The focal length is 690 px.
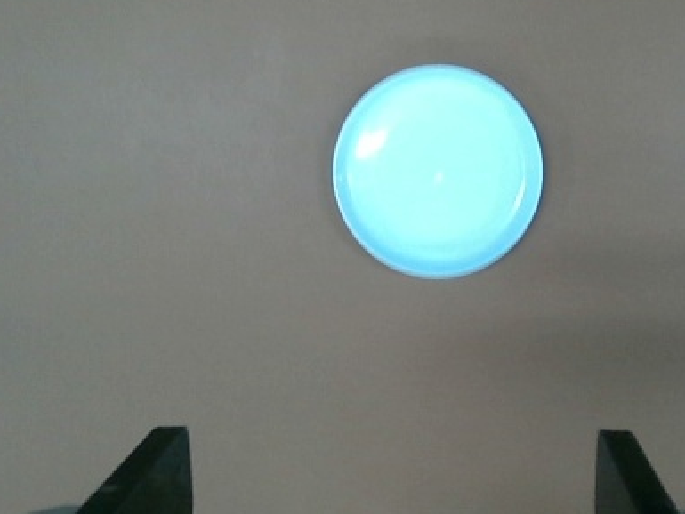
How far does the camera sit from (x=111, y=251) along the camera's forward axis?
66.7cm

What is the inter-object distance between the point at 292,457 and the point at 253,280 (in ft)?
0.556

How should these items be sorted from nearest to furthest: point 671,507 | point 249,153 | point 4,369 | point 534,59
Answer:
1. point 671,507
2. point 534,59
3. point 249,153
4. point 4,369

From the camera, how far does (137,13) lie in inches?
25.24

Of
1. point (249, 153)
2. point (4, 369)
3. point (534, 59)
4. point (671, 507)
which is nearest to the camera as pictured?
point (671, 507)

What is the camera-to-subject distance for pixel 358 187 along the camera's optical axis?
0.622m

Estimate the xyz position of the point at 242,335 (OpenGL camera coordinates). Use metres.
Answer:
(-0.090, -0.071, -0.659)

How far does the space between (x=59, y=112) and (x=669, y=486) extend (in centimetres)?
66.0

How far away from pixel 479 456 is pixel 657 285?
228 mm

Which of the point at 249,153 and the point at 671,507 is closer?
the point at 671,507

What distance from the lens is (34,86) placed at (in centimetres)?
66.1

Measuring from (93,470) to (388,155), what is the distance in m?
0.402

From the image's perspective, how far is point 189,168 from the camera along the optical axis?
64.9 cm

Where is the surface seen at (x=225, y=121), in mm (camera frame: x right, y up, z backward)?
(-106, 124, -641)

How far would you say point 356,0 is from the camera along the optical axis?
24.15 inches

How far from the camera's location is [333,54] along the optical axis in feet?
2.038

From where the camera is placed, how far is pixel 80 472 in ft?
2.271

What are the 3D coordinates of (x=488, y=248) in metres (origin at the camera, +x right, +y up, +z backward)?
(0.131, 0.008, -0.611)

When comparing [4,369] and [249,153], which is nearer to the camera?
[249,153]

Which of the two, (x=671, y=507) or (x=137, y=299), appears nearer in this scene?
(x=671, y=507)

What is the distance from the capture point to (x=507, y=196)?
607 millimetres

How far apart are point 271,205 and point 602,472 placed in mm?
514

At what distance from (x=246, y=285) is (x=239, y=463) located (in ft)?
0.546
